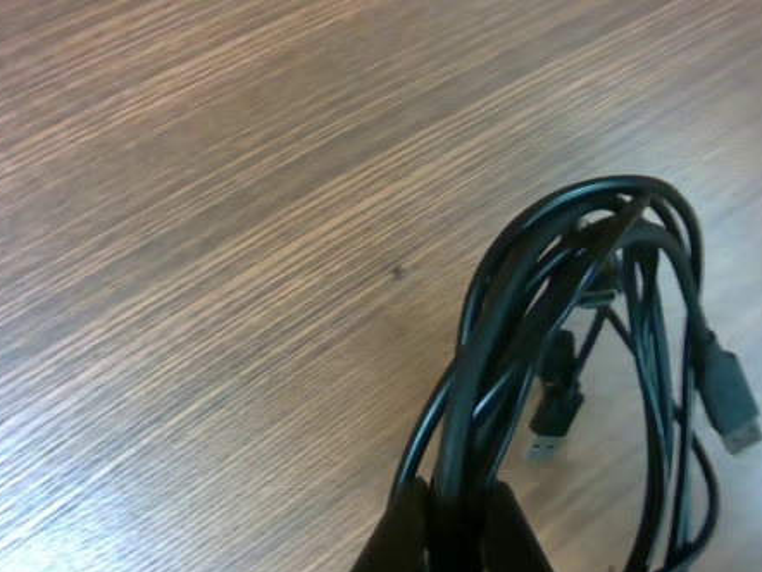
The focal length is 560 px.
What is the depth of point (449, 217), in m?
0.223
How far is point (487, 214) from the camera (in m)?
0.227
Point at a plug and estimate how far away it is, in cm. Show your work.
Pixel: (735, 402)
Edges: (702, 400), (745, 382)
Span in pixels = √((745 - 702)² + (400 - 382)²) = 47 px
Actual span ≈ 1.4 cm
Depth = focal length × actual span / span in pixels = 560 × 1.4 / 47 = 16.7 cm
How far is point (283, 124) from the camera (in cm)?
21.3
